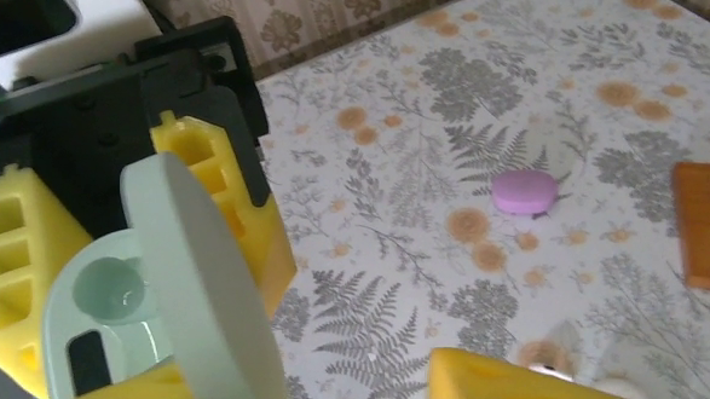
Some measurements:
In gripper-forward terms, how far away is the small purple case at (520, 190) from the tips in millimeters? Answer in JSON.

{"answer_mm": 339}

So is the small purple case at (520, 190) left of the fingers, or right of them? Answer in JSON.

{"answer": "right"}

